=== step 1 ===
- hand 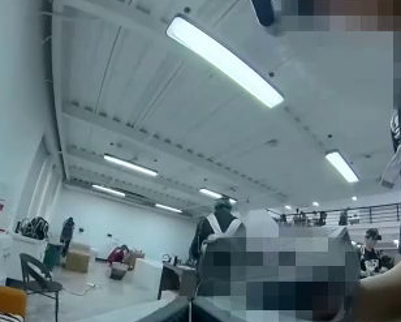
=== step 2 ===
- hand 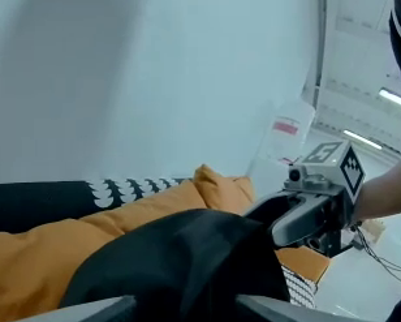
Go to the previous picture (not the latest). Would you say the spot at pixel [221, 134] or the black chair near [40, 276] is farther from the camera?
Given the spot at pixel [221, 134] and the black chair near [40, 276], the farther one from the lens is the spot at pixel [221, 134].
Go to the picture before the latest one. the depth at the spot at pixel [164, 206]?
The photo places the spot at pixel [164, 206] at a depth of 4.89 m.
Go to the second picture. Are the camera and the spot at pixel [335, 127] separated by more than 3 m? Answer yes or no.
yes
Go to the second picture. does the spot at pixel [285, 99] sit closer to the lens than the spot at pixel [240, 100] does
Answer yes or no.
no
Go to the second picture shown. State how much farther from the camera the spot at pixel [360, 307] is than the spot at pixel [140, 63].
Along the optical axis, the spot at pixel [360, 307] lies beyond the spot at pixel [140, 63] by 1.13 m.
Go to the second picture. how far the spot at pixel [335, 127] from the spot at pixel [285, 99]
As the crow flies, the spot at pixel [335, 127] to the spot at pixel [285, 99] is 4.19 m.
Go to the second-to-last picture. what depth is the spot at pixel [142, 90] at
From where the picture was taken, the spot at pixel [142, 90] is about 2.40 m away.
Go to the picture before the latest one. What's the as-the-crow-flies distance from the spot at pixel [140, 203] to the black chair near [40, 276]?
The distance from the spot at pixel [140, 203] to the black chair near [40, 276] is 3.45 m.
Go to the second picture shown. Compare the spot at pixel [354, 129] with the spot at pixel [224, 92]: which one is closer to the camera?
Weighing the spot at pixel [354, 129] against the spot at pixel [224, 92] for camera distance, the nearer is the spot at pixel [224, 92].
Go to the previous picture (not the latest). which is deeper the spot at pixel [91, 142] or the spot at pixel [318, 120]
Comparing the spot at pixel [318, 120] and the spot at pixel [91, 142], the more distant object is the spot at pixel [91, 142].
